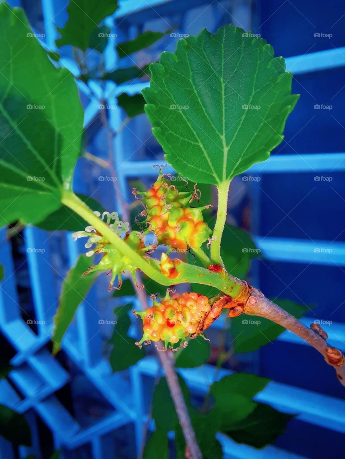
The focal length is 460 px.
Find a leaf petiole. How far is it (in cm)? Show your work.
Position in the image: (220, 222)
Edges: (215, 261), (224, 181)
Size in pixels = sqrt((224 - 215)^2 + (261 - 181)^2) = 81 px
Physical size: about 1.4 cm
Distance = focal length * physical size / size in pixels = 460 * 1.4 / 81 = 8.0 cm
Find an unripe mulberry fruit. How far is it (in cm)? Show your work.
Position in the image: (174, 216)
Edges: (152, 187), (198, 247)
Size in pixels = sqrt((198 - 152)^2 + (247 - 187)^2) = 76 px
Physical size: about 1.3 cm
Distance = focal length * physical size / size in pixels = 460 * 1.3 / 76 = 7.9 cm
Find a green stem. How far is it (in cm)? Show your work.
Position in the image: (152, 263)
Edges: (61, 199), (246, 298)
Size in pixels = sqrt((246 - 61)^2 + (298 - 199)^2) = 210 px
Physical size: about 3.5 cm
Distance = focal length * physical size / size in pixels = 460 * 3.5 / 210 = 7.7 cm
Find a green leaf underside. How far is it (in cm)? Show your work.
Position in the image: (217, 103)
Edges: (184, 175), (250, 38)
Size in pixels = sqrt((250 - 184)^2 + (175 - 38)^2) = 152 px
Physical size: about 2.6 cm
Distance = focal length * physical size / size in pixels = 460 * 2.6 / 152 = 7.9 cm
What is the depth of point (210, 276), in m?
0.07
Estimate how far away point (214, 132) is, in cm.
8.1
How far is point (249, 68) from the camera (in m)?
0.08
